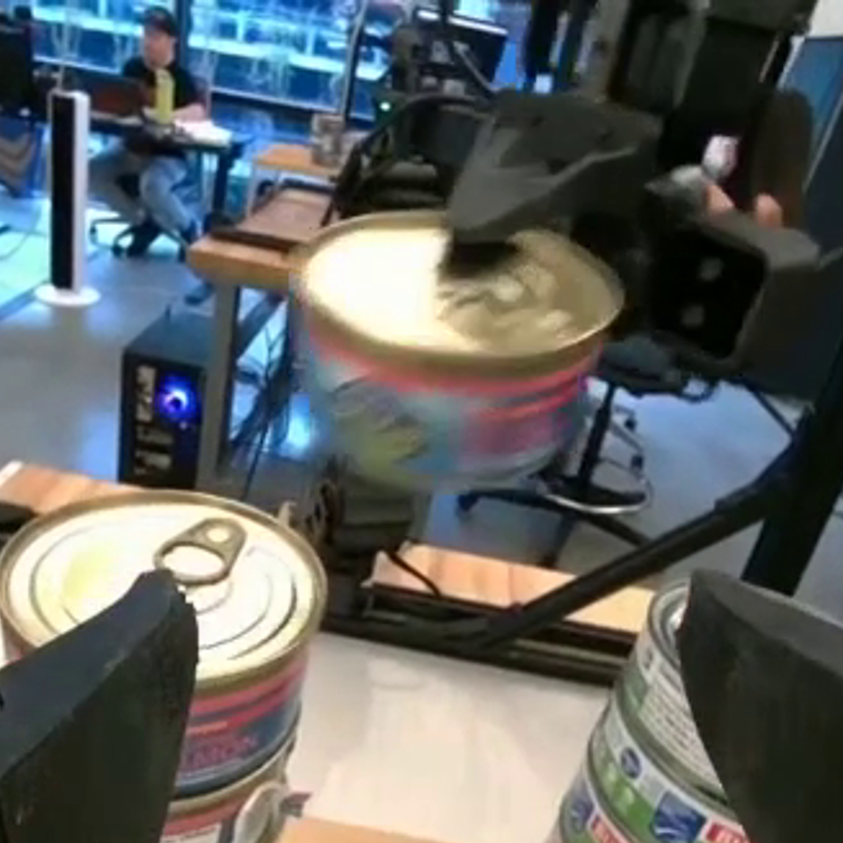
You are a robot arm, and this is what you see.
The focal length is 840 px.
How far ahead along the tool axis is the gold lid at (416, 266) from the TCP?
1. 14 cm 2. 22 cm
1.

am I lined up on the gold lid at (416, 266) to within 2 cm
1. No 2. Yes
1.

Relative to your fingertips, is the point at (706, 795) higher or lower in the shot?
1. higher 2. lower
2.

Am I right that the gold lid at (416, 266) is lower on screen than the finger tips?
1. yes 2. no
2.

